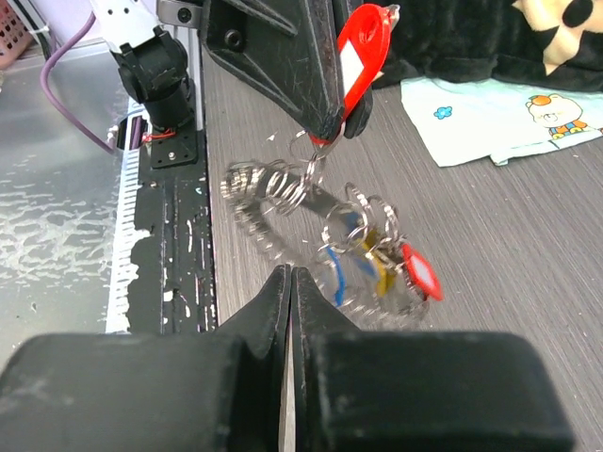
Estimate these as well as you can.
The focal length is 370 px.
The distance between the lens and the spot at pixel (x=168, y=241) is 18.8 in.
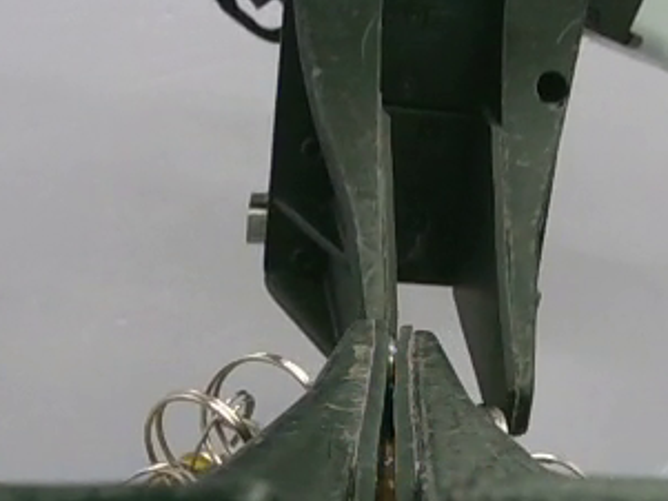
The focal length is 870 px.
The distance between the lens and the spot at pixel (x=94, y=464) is 30.5 in.
